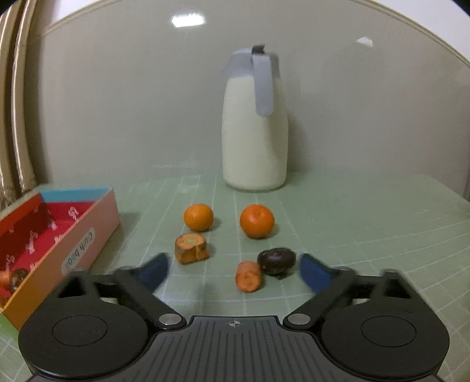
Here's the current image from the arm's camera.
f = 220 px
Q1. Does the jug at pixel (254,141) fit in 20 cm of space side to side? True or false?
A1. true

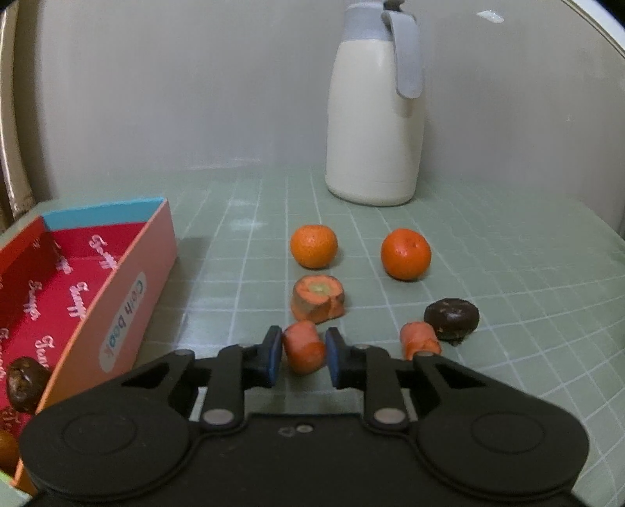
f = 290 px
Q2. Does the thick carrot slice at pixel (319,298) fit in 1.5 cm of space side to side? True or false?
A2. false

